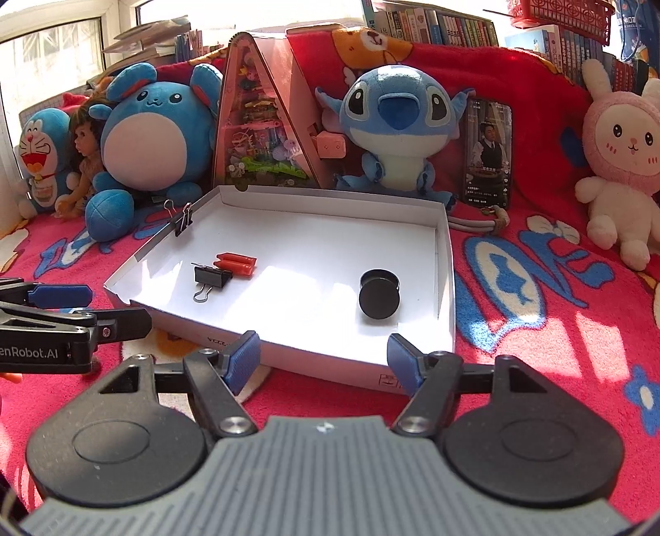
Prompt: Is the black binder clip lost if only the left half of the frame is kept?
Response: No.

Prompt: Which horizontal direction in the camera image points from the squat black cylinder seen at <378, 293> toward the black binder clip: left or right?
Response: Left.

